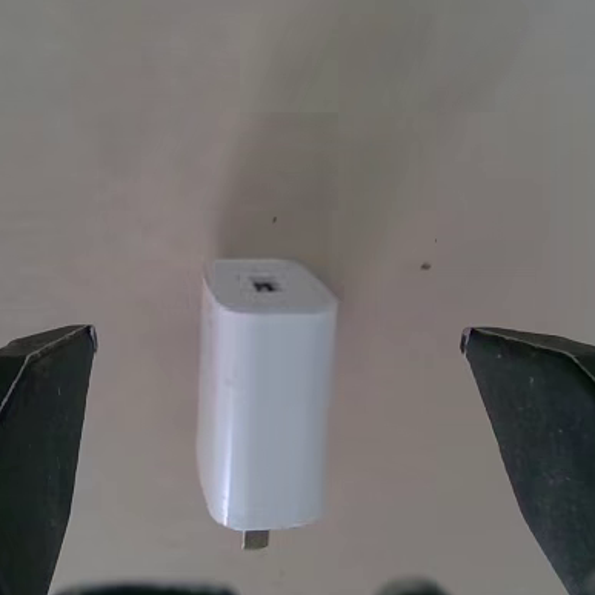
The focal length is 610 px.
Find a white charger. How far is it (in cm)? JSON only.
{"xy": [266, 385], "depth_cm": 11.6}
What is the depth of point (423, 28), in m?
0.137
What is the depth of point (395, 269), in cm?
15.1
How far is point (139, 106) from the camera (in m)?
0.132
